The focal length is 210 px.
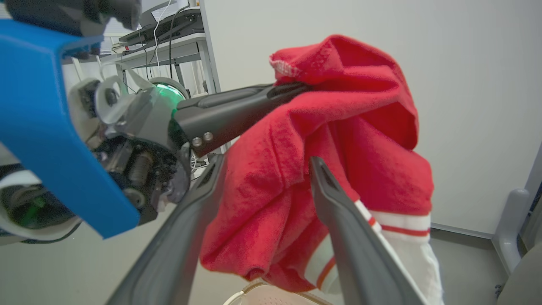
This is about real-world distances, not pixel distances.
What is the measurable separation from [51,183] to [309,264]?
0.122 metres

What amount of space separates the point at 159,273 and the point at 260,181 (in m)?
0.050

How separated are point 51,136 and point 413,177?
0.545 feet

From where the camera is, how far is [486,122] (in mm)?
492

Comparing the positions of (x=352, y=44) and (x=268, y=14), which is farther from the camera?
(x=268, y=14)

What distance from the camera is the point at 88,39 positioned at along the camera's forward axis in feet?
0.266

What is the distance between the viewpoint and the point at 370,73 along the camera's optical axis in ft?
0.325

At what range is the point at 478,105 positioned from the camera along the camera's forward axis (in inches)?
19.21

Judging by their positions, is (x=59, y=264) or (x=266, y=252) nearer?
(x=266, y=252)

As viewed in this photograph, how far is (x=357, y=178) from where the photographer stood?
0.135 metres

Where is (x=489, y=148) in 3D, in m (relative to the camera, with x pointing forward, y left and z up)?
(0.508, -0.574, 0.012)

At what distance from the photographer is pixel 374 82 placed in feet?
0.328

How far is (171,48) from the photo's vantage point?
106.0 centimetres

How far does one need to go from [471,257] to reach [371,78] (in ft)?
2.800

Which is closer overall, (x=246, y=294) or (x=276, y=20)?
(x=246, y=294)

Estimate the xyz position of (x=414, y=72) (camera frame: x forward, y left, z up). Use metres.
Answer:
(0.530, -0.384, 0.210)

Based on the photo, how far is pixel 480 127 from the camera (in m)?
0.502

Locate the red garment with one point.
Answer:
(338, 126)
